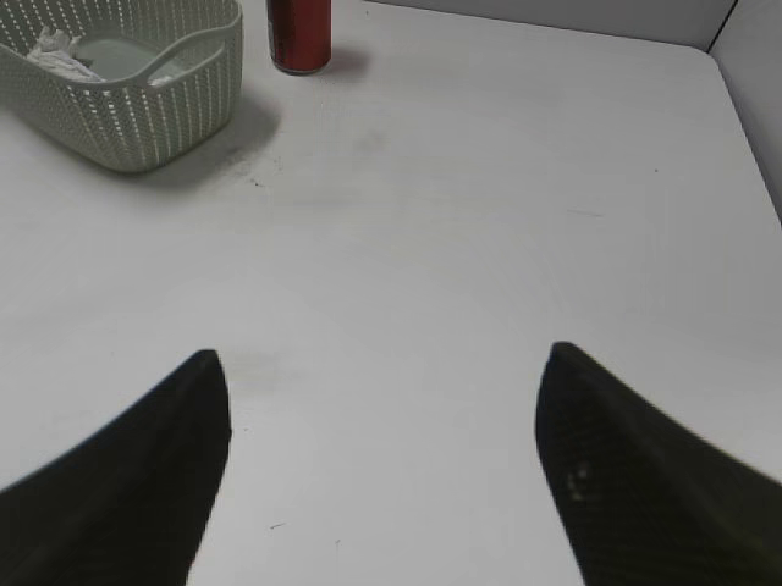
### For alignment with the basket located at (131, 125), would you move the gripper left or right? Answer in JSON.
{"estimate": "left"}

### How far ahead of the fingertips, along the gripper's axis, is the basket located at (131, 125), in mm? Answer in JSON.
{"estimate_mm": 290}

